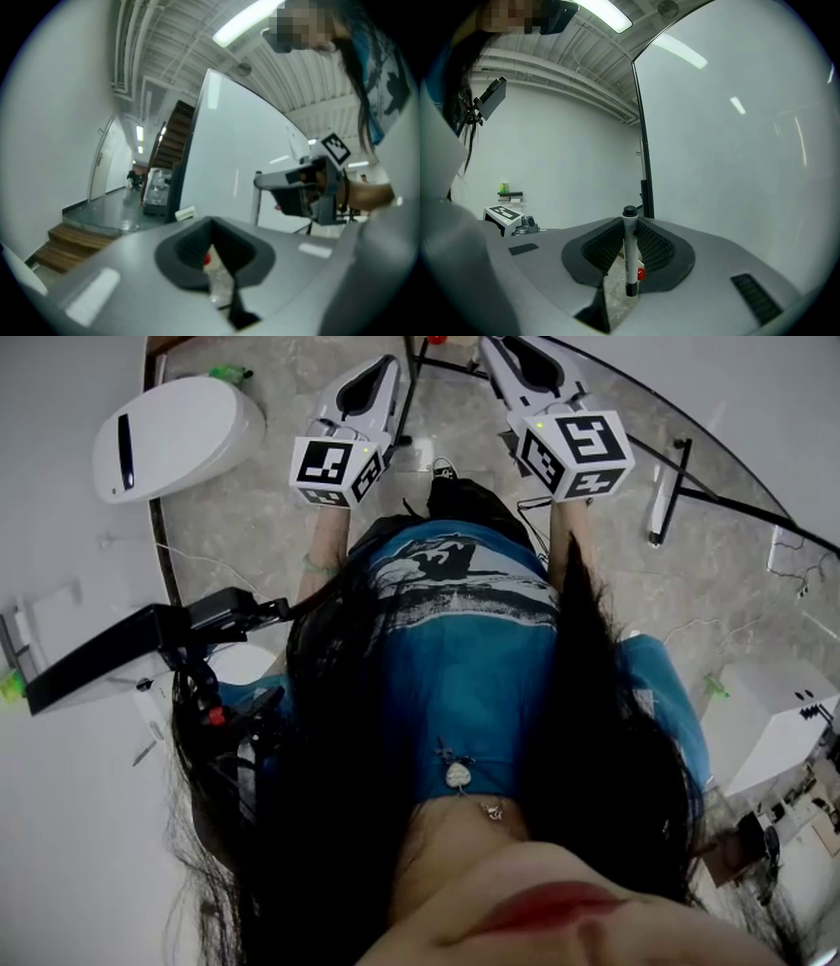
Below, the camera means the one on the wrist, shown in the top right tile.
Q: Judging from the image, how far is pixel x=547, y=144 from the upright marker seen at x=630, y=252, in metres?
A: ~1.57 meters
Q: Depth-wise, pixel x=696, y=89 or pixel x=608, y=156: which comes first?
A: Pixel x=696, y=89
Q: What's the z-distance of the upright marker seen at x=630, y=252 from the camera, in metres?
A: ~0.10 meters
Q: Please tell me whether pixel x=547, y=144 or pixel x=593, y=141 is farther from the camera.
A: Pixel x=593, y=141
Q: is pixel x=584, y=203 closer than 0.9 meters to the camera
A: No
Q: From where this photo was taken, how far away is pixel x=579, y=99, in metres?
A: ~1.51 meters
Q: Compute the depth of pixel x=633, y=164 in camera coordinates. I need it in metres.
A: ~2.46 meters
